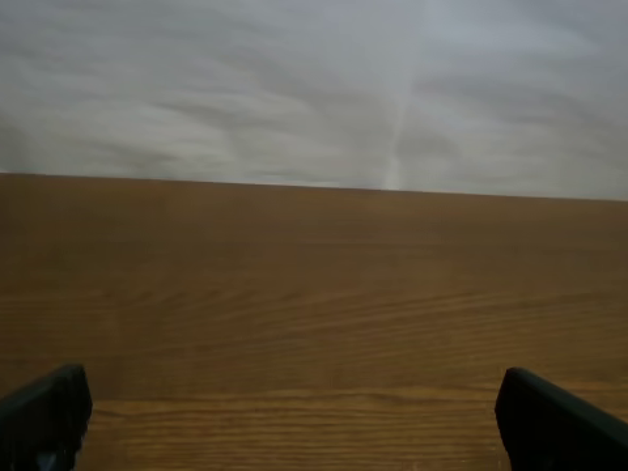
Prompt: Tell me how far into the scene the spot at [144, 50] sits, measured from the camera. Roughly is fine. Tell me briefly.
Response: Roughly 525 mm.

Prompt: Check whether the spot at [420, 271] lies at a greater depth than the spot at [359, 56]. Answer yes or no.
Response: no

Prompt: Tell me how far it is between the spot at [144, 50] and the spot at [394, 411]. Roughly is fine. Tell me briefly.
Response: The distance is about 503 mm.

Prompt: State how much farther from the camera the spot at [203, 258] is than the spot at [394, 411]. Roughly is fine. Tell me briefly.
Response: The spot at [203, 258] sits 139 mm further back.

Prompt: what depth is the spot at [153, 22] at
Roughly is fine. Tell me briefly.
Response: It's about 511 mm away.

